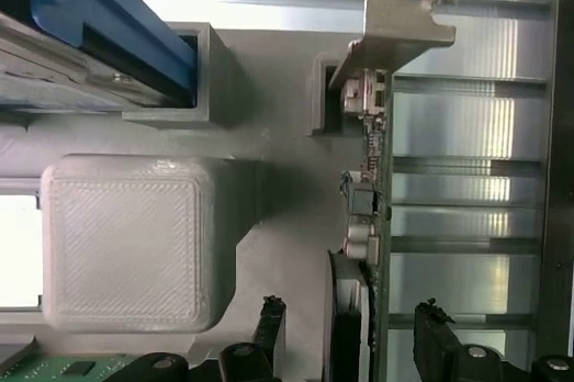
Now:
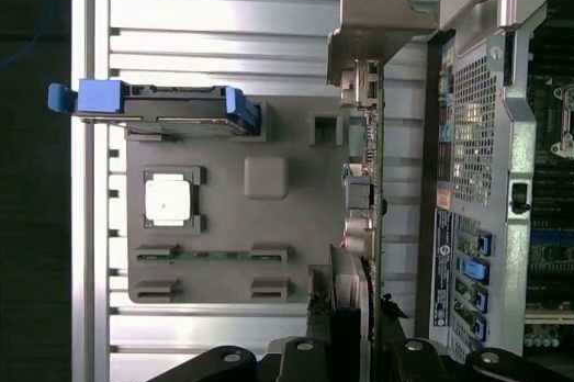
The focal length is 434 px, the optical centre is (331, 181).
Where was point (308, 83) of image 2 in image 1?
[310, 7]
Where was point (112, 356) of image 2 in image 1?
out of view
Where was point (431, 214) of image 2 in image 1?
[566, 276]
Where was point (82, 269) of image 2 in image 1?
out of view
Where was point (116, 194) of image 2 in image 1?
out of view
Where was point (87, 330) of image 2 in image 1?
out of view
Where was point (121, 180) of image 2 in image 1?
out of view
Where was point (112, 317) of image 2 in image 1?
out of view
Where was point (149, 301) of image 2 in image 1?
out of view
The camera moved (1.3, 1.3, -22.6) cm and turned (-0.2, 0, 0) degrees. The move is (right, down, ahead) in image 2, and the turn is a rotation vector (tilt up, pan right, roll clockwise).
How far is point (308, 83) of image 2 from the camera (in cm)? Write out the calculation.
Match in image 1: (310, 7)
Lens distortion: small
Corrected for the turn = (310, 7) rotated by (0.2, 0, 0) degrees = (310, 5)
Shift in y = 5 − 83 = -78 px
Pixels from centre = 5 − 181 = -176 px
Depth = (focal length × move down − pixels from centre × move ahead) / shift = (434 × 1.3 − (-176) × (-22.6)) / (-78) = (564.2 − 3977.6) / (-78) = -3413.4 / (-78) = 43.8 cm
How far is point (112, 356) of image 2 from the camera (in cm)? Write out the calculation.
Match in image 1: out of view, so can't triangulate
Depth by eye ≈ 44.0 cm
